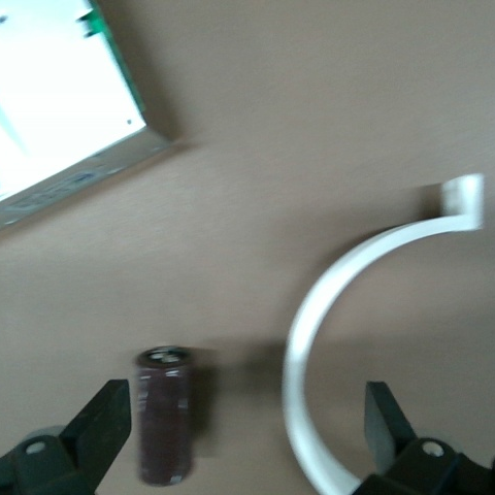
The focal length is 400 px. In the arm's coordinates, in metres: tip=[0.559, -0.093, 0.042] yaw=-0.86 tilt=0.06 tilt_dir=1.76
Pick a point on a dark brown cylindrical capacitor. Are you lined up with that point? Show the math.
Dark brown cylindrical capacitor: at (164, 366)
Going straight down, the gripper lands at: (258, 361)
Offset right in the image ≈ -0.044 m
Offset up in the image ≈ 0.005 m
Image right, in the arm's axes = (cos(yaw), sin(yaw)) = (cos(-0.86), sin(-0.86)) = (0.652, -0.758)
Image up, in the arm's axes = (-sin(yaw), cos(yaw)) = (0.758, 0.652)
Move = offset right × image right + offset up × image up = -0.044 × (0.652, -0.758) + 0.005 × (0.758, 0.652) = (-0.025, 0.037) m
New position = tip + move = (0.559, -0.093) + (-0.025, 0.037) = (0.534, -0.056) m
Distance to move = √((-0.025)² + 0.037²) = 0.045 m
Lined up (within 0.02 m)? 0.045 ≥ 0.02, so no
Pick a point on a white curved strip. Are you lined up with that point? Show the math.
White curved strip: at (327, 474)
Going straight down, the gripper lands at: (258, 361)
Offset right in the image ≈ 0.034 m
Offset up in the image ≈ -0.051 m
Image right, in the arm's axes = (cos(yaw), sin(yaw)) = (cos(-0.86), sin(-0.86)) = (0.652, -0.758)
Image up, in the arm's axes = (-sin(yaw), cos(yaw)) = (0.758, 0.652)
Move = offset right × image right + offset up × image up = 0.034 × (0.652, -0.758) + (-0.051) × (0.758, 0.652) = (-0.016, -0.059) m
New position = tip + move = (0.559, -0.093) + (-0.016, -0.059) = (0.543, -0.152) m
Distance to move = √((-0.016)² + (-0.059)²) = 0.061 m
Lined up (within 0.02 m)? 0.061 ≥ 0.02, so no
